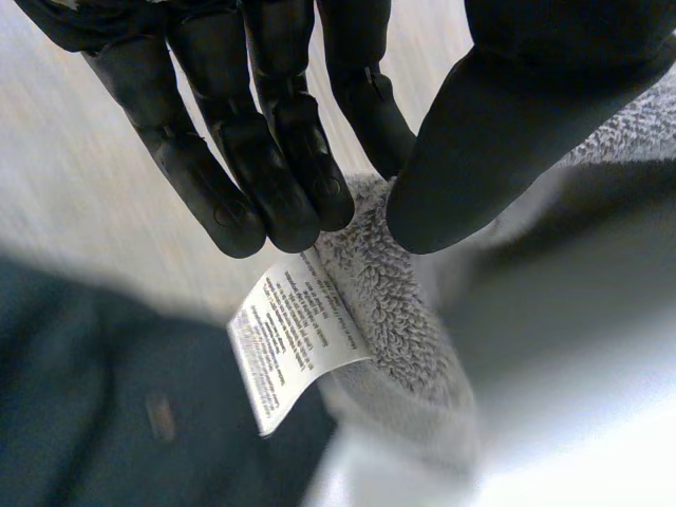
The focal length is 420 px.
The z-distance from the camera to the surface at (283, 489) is 287 millimetres.
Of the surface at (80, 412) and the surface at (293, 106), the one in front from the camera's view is the surface at (293, 106).
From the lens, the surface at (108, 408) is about 262 millimetres away.
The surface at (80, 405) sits 253 millimetres from the camera.
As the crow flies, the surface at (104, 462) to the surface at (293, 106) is 245 millimetres.
